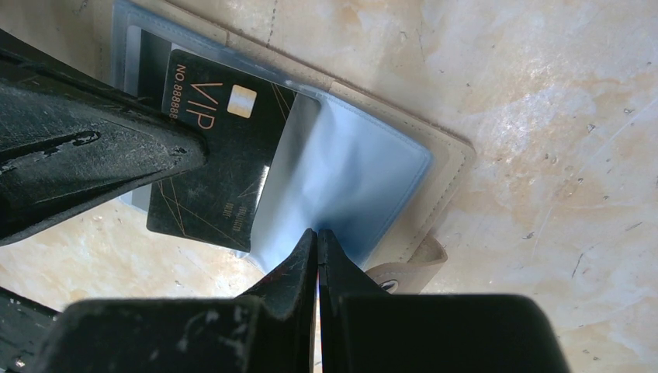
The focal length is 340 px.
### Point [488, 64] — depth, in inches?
4.3 inches

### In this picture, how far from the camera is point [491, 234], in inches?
5.2 inches

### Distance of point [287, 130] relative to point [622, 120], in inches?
4.4 inches

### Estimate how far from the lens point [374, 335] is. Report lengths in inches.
1.2 inches

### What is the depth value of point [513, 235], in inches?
5.1 inches

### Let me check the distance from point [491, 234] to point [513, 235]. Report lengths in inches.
0.3 inches

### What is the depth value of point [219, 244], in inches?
6.1 inches

